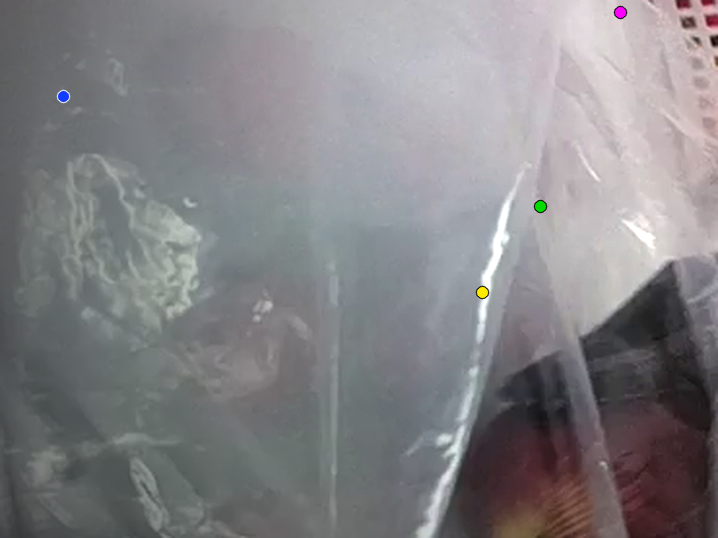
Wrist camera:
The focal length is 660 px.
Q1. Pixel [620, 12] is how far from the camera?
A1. 254 millimetres.

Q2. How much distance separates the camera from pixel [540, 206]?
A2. 196 millimetres.

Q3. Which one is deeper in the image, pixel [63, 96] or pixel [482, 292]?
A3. Pixel [482, 292].

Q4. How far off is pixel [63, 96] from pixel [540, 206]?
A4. 146 millimetres.

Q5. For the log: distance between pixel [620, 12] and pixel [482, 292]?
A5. 163 millimetres.

